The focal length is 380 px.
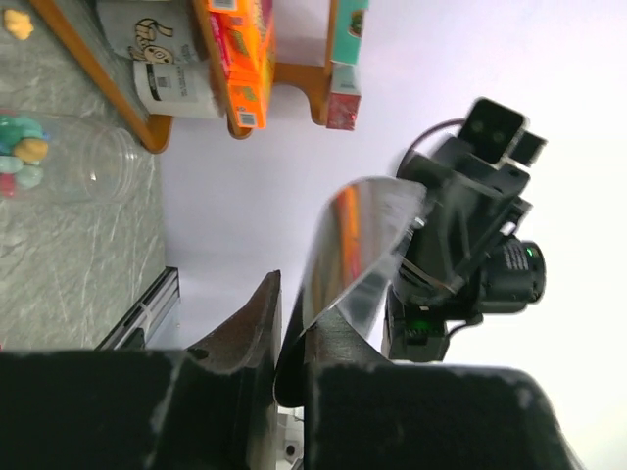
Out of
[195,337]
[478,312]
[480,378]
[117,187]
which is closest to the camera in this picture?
[480,378]

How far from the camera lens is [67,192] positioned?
297mm

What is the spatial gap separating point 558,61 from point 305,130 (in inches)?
18.04

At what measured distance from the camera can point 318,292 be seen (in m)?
0.112

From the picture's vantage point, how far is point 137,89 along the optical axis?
544 mm

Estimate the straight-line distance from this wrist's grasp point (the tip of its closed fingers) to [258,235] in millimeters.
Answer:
671

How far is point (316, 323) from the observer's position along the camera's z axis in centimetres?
9.5

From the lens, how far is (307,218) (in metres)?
0.793

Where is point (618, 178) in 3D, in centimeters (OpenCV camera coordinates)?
(59.4, -11.4, 73.5)

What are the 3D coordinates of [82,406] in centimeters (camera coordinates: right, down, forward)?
(-1.9, 1.4, 3.1)

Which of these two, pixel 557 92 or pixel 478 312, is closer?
pixel 478 312

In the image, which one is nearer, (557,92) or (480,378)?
(480,378)

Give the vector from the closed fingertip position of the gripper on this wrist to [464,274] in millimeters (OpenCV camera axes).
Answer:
(103, 6, 93)

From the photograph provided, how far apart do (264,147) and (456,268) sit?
573 mm

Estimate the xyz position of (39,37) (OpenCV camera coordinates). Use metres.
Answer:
(-0.271, -0.199, 0.378)

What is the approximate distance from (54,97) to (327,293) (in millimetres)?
442

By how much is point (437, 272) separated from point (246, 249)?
2.078 feet

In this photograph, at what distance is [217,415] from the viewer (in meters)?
0.045

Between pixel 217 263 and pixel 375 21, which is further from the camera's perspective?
pixel 217 263

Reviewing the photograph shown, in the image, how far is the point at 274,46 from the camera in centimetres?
60.7

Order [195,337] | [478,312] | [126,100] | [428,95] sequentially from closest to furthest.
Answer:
[478,312] → [126,100] → [428,95] → [195,337]

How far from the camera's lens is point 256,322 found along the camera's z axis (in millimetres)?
95

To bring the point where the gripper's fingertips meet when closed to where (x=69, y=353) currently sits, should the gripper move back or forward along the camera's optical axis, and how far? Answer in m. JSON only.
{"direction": "back", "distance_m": 0.115}

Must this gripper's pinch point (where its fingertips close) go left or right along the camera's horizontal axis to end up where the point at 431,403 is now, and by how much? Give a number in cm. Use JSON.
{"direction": "right", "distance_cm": 1.6}

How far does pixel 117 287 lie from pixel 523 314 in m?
0.836

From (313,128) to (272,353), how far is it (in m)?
0.688

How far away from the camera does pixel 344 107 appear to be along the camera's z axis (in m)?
0.508
